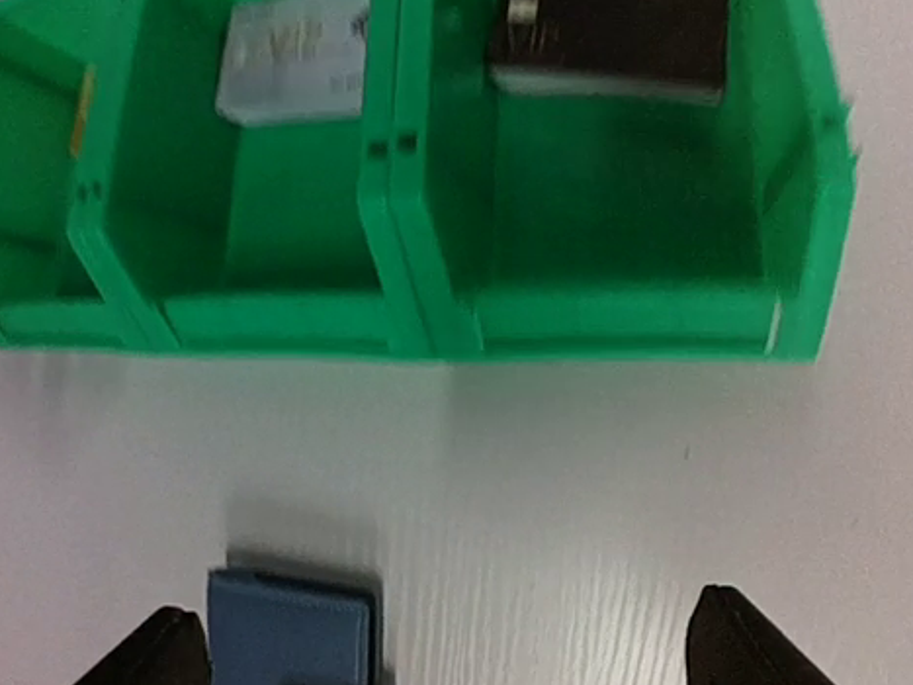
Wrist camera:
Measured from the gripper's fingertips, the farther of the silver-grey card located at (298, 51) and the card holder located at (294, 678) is the silver-grey card.
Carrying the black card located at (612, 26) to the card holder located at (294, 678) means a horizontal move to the left in the frame.
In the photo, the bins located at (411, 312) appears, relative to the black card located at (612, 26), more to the left.
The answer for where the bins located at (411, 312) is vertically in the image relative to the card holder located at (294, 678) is up.
